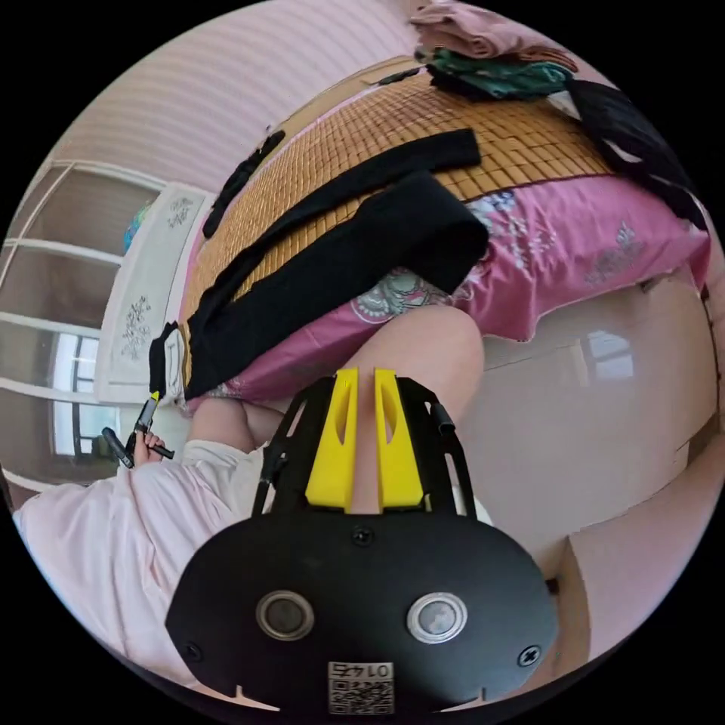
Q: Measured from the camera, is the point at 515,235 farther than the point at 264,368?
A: No.
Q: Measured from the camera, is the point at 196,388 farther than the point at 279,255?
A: Yes.
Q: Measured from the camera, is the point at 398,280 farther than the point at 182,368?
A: No.
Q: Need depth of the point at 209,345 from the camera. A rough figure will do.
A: 44 centimeters.
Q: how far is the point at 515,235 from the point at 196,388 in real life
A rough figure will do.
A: 76 centimeters.
